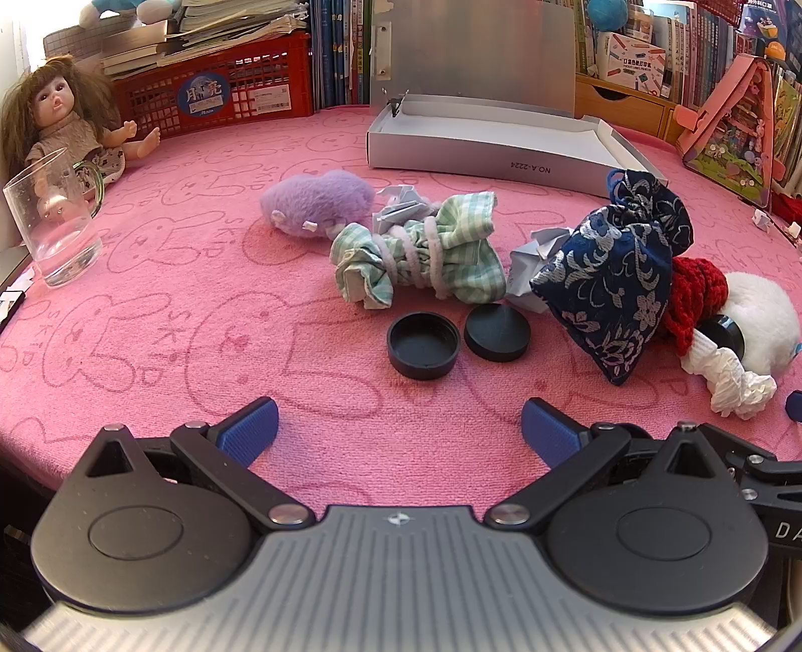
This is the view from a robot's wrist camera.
<question>Which sits closer to the frame's right border: the black round cap at pixel 496,331 or the purple plush at pixel 305,204?</question>
<answer>the black round cap</answer>
<question>In this frame rotated by 180 degrees, is the black round cap at pixel 496,331 to the right or left of the purple plush at pixel 305,204?</question>
<answer>left</answer>
<question>Which is nearer to bumping into the top border of the picture: the black round cap at pixel 496,331 or the purple plush at pixel 305,204?</question>
<answer>the purple plush</answer>
